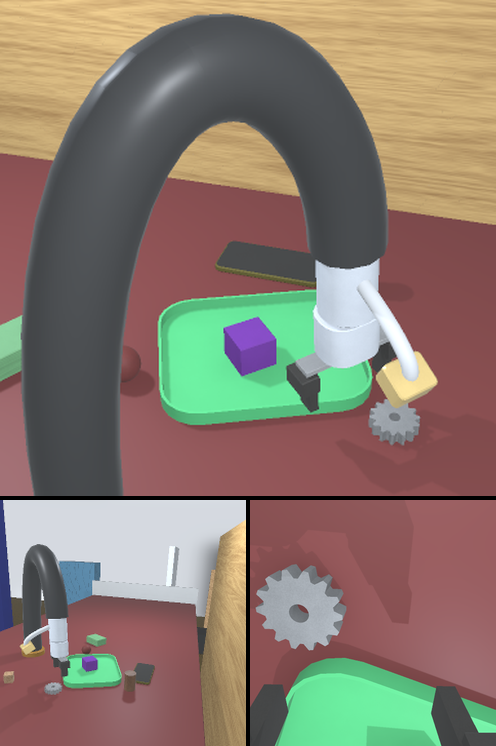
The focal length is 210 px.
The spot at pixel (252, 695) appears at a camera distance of 0.173 metres.
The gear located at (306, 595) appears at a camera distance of 0.116 metres.
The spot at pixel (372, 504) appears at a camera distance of 0.106 metres.
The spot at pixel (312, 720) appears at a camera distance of 0.178 metres.
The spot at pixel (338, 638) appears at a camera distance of 0.143 metres.
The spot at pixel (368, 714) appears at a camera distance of 0.171 metres.
